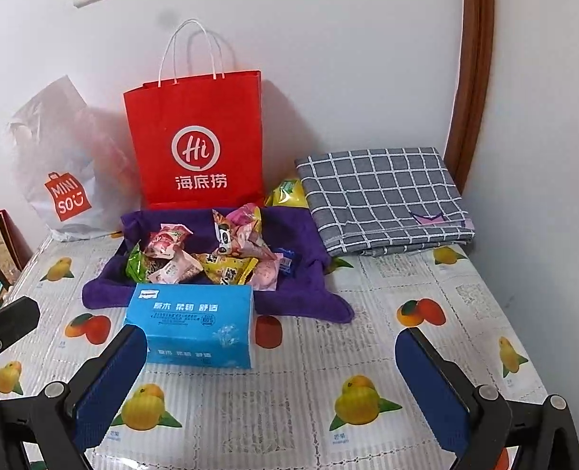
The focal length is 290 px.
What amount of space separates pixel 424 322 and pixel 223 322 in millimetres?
279

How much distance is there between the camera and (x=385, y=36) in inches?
18.71

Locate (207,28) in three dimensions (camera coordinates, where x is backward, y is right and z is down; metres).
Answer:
(-0.433, -0.146, -0.391)

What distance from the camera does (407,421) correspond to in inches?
10.30

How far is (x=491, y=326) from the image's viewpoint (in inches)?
14.13

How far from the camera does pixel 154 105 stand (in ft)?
1.340

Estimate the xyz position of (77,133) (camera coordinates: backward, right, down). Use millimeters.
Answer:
(-379, -355, -178)

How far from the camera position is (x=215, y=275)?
39.7cm

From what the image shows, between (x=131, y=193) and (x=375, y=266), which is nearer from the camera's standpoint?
(x=375, y=266)

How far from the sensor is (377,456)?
0.232 metres

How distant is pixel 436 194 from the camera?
57.4 cm

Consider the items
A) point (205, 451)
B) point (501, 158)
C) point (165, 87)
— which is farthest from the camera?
point (501, 158)

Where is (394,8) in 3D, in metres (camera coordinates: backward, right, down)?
(-0.436, 0.221, -0.461)

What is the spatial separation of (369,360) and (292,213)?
0.971 ft

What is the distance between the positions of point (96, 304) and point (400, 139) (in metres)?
0.690

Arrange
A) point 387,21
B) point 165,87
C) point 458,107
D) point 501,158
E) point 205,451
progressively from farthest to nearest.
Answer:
point 458,107
point 501,158
point 387,21
point 165,87
point 205,451

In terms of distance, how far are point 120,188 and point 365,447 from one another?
56.6cm

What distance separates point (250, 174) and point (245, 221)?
0.346 feet

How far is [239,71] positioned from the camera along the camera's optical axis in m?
0.499

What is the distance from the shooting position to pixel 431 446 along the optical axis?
0.232 m

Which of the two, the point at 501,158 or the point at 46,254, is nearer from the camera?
the point at 46,254

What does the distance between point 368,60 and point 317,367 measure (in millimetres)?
562

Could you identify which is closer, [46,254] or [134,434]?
[134,434]
